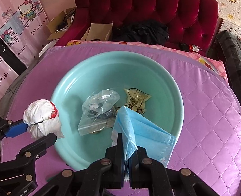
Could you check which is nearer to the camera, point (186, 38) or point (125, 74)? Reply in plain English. The nearer one is point (125, 74).
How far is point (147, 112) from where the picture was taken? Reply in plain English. About 299 mm from the camera.
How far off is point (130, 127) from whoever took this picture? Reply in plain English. It's 119 mm away.
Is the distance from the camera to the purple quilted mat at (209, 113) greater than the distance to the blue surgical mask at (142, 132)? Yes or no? yes
